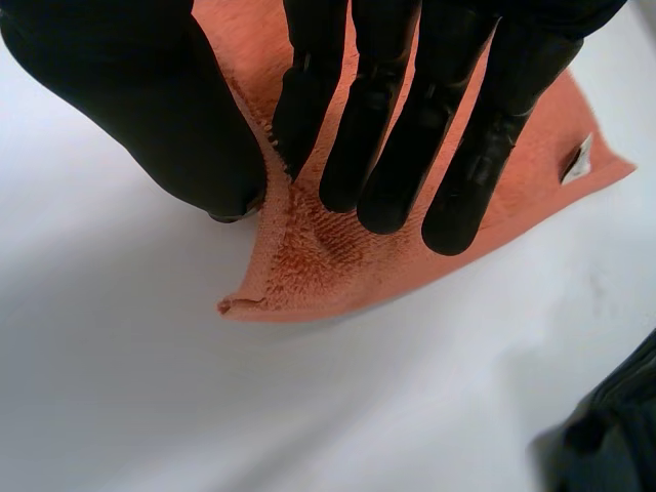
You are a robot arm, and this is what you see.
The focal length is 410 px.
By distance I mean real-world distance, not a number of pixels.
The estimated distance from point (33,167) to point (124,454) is 4.6 inches.
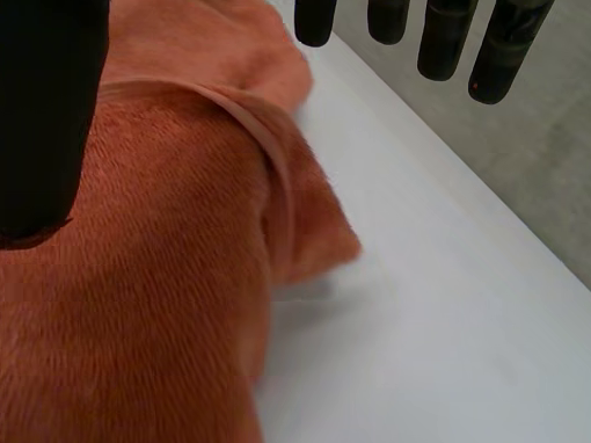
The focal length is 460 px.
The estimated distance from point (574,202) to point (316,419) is 20.8 inches.
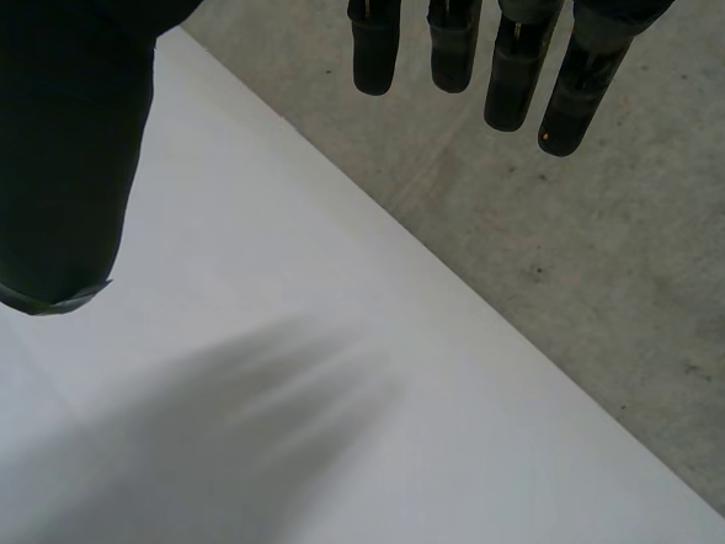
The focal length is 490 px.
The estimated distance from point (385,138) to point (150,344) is 20.9 inches.
